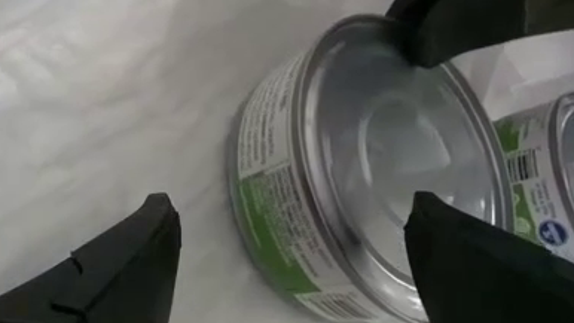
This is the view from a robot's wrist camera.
### What's the sideways correction so the jaws line up with the can at (363, 130)?
0.02 m right

### Given the wrist camera frame, should the end effector be moved up or down to point directly at the green-and-white label at (293, 255)?
down

### Estimate how far from the lens the green-and-white label at (293, 255) is.
0.12 m

### Still short of the can at (363, 130) after the jaws advance 0.05 m straight ahead?
no

### In the image seen by the wrist camera, must the arm shift upward or downward to aim at the can at (363, 130)?
up

